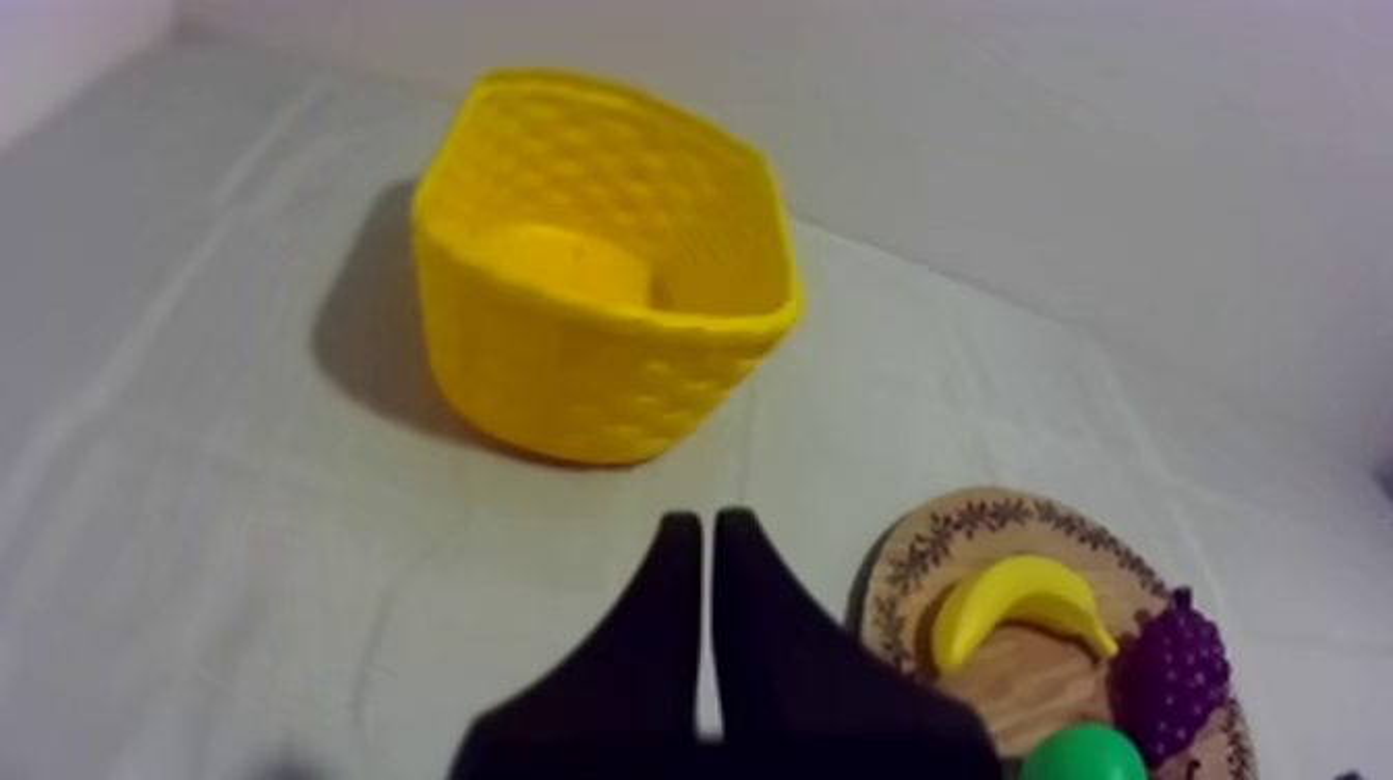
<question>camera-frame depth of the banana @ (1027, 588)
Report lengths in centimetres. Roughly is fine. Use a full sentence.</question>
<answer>The banana @ (1027, 588) has a depth from the camera of 42cm.</answer>
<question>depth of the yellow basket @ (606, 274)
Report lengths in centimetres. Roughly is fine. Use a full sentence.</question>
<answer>The yellow basket @ (606, 274) has a depth from the camera of 54cm.</answer>
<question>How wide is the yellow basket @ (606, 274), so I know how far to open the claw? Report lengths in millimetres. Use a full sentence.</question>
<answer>The span of the yellow basket @ (606, 274) from edge to edge is 180mm.</answer>
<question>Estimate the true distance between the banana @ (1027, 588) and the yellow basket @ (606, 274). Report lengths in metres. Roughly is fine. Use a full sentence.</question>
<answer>The actual distance between the banana @ (1027, 588) and the yellow basket @ (606, 274) is close to 0.34m.</answer>
